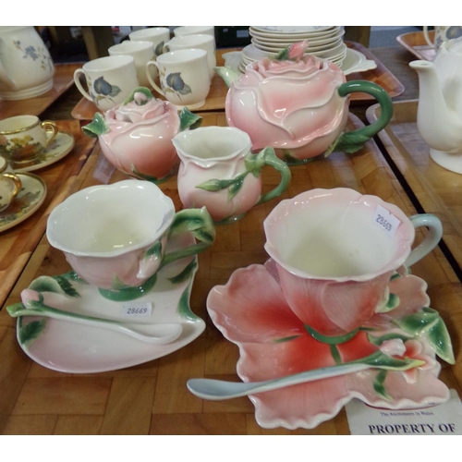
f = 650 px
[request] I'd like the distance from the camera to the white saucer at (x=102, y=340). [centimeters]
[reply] 53.8
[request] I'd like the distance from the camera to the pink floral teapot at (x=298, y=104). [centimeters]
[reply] 68.6
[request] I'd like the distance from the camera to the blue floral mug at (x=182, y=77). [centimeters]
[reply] 83.4
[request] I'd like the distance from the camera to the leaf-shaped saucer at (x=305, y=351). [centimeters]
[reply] 51.7
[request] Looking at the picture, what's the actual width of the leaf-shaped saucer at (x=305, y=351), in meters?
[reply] 0.138
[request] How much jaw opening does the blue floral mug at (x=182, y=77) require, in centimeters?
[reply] 8.0
